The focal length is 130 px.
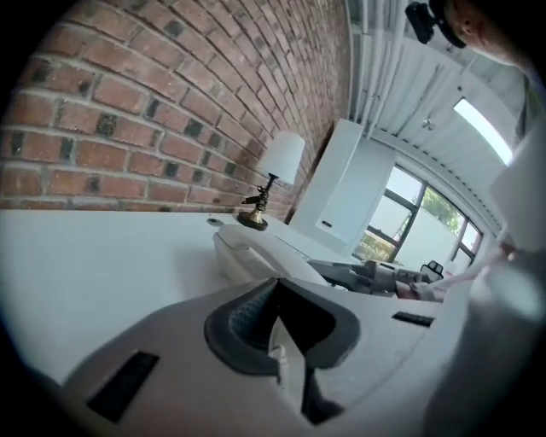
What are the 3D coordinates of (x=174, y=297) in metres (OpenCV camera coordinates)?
(-0.131, 0.105, 0.125)

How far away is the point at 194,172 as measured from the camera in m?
0.32

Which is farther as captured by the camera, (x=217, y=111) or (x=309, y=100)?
(x=309, y=100)

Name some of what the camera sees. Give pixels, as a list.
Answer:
- phone (255, 248)

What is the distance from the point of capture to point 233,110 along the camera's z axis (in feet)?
1.01

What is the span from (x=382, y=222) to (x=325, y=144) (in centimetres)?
207.1

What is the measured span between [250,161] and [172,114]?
12.80 inches

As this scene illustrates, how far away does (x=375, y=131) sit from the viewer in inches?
70.35

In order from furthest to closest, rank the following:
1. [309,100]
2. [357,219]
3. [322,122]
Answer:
[357,219], [322,122], [309,100]

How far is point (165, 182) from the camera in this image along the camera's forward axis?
25.9 cm

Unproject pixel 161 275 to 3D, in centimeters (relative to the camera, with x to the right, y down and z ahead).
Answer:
(-16.5, 8.5, 14.1)

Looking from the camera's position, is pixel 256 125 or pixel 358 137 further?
pixel 358 137

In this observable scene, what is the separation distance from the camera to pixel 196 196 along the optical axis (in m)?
0.36

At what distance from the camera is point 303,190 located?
1.40 meters

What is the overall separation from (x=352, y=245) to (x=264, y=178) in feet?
7.12

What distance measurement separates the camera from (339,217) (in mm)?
2143

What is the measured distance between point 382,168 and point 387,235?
136.1cm

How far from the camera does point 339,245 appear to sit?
1.11m
